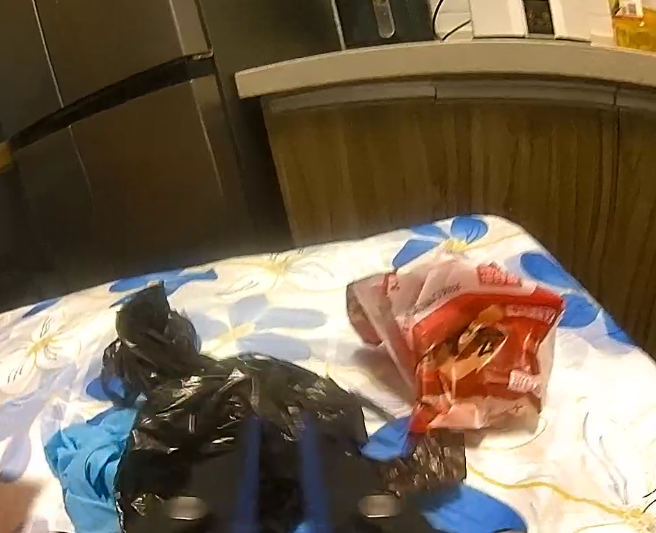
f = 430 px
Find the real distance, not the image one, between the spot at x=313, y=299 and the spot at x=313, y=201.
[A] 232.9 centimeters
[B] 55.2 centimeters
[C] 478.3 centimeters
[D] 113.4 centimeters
B
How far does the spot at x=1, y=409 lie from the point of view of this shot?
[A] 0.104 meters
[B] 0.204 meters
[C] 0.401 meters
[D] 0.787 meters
B
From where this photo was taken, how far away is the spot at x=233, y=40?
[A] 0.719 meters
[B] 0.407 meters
A
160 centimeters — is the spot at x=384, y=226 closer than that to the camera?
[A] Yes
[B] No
A
